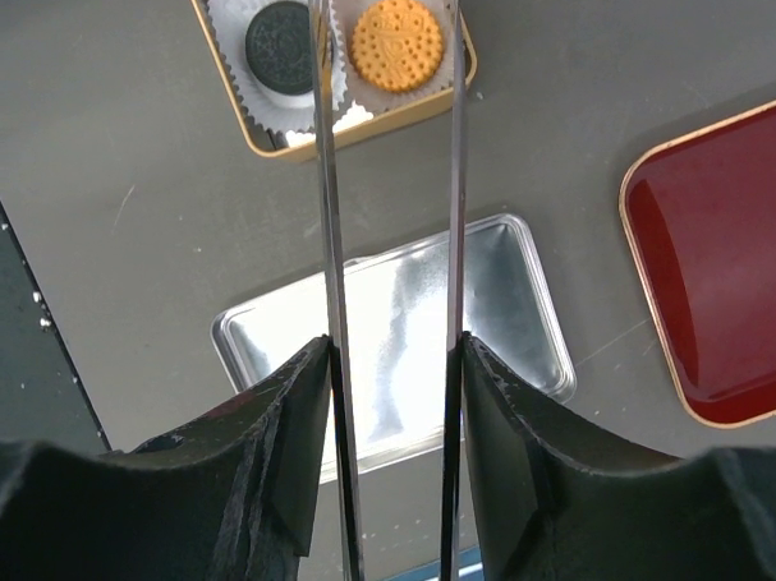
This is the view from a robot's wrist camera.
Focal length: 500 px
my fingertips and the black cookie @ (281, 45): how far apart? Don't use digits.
Seven inches.
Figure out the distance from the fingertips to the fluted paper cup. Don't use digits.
Eight inches.
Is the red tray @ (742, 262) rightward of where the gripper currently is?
Yep.
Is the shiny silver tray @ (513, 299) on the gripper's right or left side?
Right.
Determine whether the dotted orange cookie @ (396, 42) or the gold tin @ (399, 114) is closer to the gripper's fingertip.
The gold tin.
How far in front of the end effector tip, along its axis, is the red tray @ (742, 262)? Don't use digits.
Four inches.
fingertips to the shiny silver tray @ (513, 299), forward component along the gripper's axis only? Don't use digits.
Four inches.
